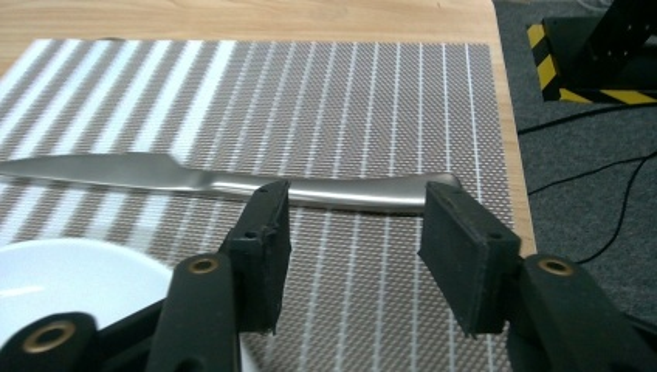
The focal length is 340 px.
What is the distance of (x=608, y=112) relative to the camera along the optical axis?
2.874ft

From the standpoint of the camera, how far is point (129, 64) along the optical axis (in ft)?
0.691

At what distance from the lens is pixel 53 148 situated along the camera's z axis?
18.0 centimetres

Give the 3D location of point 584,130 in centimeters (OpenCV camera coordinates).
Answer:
(66.2, -14.3, 85.4)

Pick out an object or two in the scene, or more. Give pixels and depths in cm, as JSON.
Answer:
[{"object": "grey striped placemat", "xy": [349, 101], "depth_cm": 17.8}, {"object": "white plate", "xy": [70, 279], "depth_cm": 12.7}, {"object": "silver table knife", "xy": [154, 171], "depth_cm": 16.6}]

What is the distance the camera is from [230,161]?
165mm

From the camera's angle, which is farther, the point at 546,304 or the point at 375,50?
the point at 375,50

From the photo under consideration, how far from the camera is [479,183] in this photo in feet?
0.483

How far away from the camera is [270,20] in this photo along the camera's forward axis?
21.9 cm

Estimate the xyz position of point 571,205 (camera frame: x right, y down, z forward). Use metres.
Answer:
(0.558, 0.043, 0.761)

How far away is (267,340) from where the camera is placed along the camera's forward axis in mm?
123

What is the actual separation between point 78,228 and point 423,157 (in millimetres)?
163

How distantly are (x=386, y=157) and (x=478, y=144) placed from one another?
0.043 m

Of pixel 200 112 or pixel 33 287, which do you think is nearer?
pixel 33 287

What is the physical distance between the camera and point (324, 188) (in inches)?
5.99

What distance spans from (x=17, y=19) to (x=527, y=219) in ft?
1.173

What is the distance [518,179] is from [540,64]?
104.9 cm

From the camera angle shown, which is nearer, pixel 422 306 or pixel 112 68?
pixel 422 306
